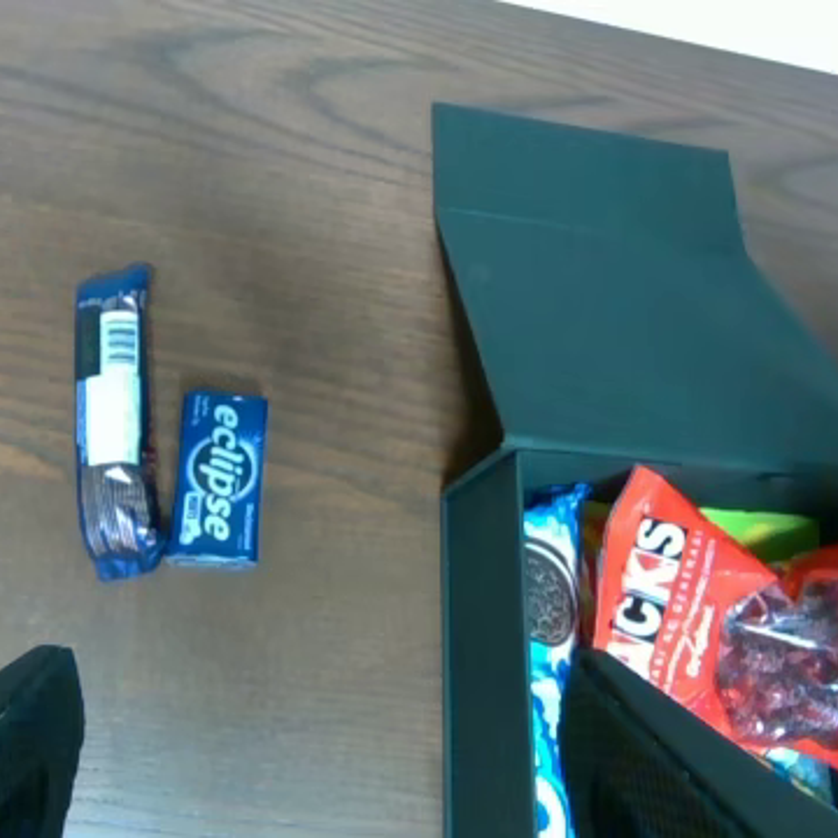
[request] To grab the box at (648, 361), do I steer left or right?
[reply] It's right for the box at (648, 361).
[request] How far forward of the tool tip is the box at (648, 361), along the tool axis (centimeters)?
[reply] About 26 cm along the axis.
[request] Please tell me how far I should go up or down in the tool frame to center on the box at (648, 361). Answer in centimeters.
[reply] You'd move 6 cm down.
